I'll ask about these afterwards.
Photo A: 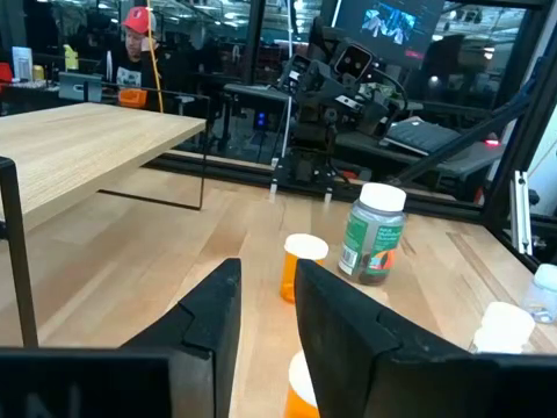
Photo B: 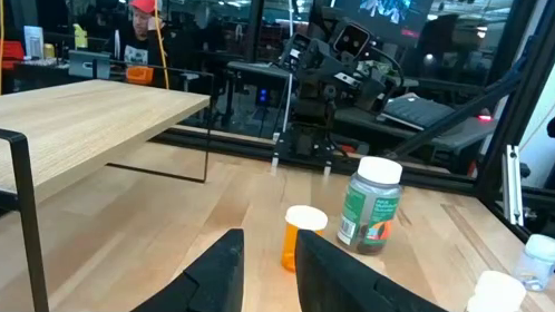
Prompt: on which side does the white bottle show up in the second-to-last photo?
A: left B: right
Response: B

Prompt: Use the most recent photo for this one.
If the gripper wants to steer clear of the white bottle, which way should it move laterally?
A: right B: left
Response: B

